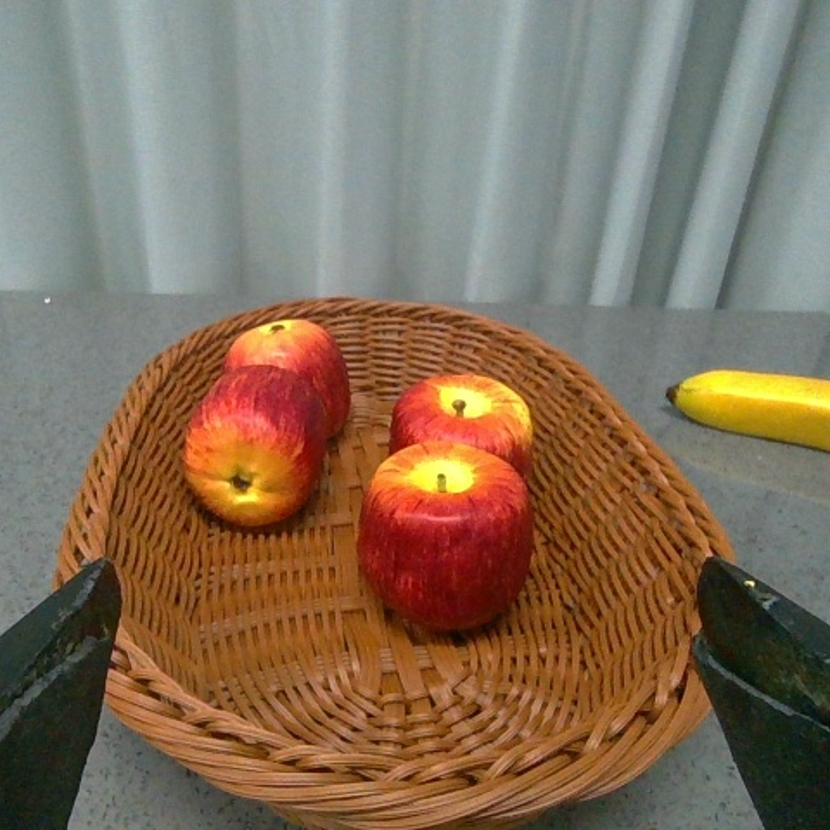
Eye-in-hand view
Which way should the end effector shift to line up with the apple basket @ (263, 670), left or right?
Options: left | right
left
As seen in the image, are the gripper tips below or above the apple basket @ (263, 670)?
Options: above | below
above
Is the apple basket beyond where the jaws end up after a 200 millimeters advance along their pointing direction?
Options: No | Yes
No
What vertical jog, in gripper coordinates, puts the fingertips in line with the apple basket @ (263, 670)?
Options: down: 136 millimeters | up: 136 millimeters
down: 136 millimeters
